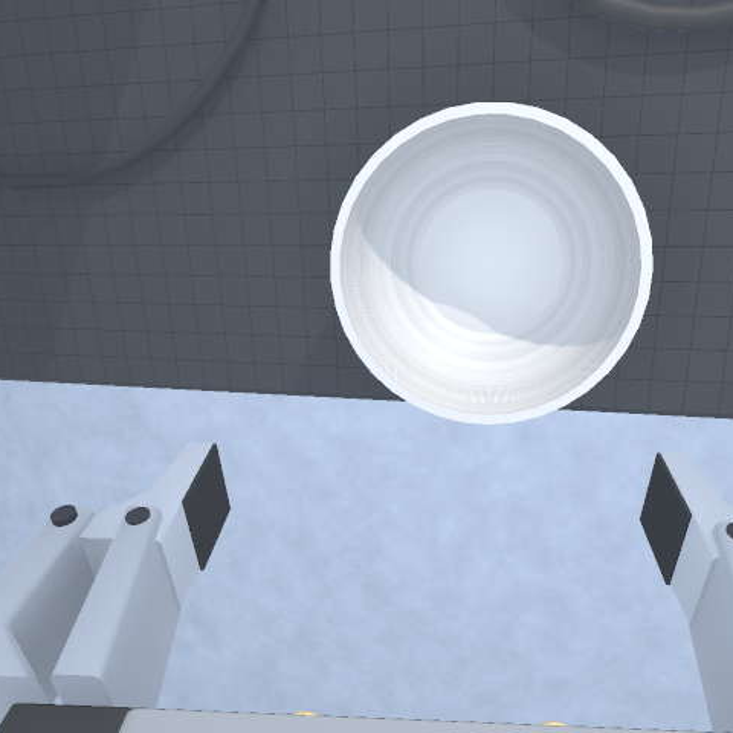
Q: How much more forward travel do the fingers need to be level with the bowl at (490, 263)?
A: That'd be 80 millimeters.
Q: What's the left-right separation from the fingertips to the bowl?
A: From here, 18 millimeters to the right.
Q: How far forward, along the gripper's axis, is point (43, 332) from the tips of the jaws?
A: Close to 103 millimeters.
Q: How far forward until the jaws are level with point (167, 269)?
A: Close to 101 millimeters.
Q: How far is point (251, 144) from the end effector fingertips?
A: Something like 139 millimeters.
Q: side-to-side offset of point (167, 269) from fingertips
A: Probably 104 millimeters to the left.
Q: what's the side-to-side gap from the fingers to point (43, 332)
A: That's 164 millimeters to the left.
